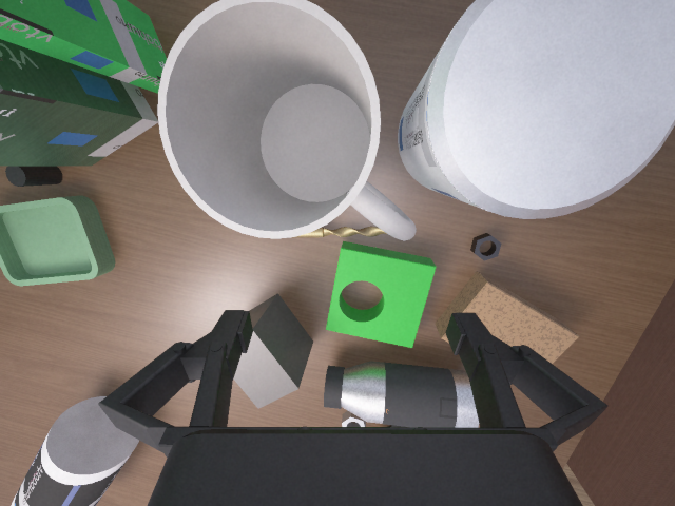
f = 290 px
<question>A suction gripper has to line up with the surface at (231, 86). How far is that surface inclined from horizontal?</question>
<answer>90°</answer>
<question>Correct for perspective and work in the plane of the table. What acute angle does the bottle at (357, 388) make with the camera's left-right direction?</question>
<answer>2°</answer>
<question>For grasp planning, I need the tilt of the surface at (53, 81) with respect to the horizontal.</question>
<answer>90°</answer>
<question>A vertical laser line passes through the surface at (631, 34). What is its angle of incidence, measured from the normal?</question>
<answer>0°</answer>
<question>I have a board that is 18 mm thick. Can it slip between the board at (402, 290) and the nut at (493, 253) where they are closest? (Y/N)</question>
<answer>Y</answer>
